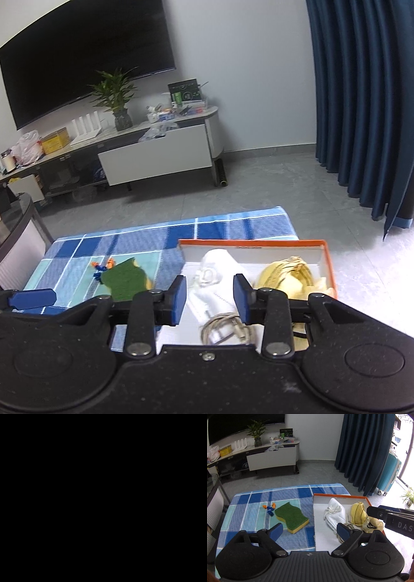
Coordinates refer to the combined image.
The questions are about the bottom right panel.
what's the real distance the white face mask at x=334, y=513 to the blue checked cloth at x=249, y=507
Approx. 33.3 cm
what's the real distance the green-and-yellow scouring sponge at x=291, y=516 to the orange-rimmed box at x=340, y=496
Approx. 19.8 cm
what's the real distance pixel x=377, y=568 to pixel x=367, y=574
Approx. 0.8 cm
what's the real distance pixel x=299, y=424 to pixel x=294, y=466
Approx. 71.8 cm
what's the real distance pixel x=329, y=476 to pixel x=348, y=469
Approx. 30.6 cm
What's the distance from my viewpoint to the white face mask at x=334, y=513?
Approx. 29.9 cm
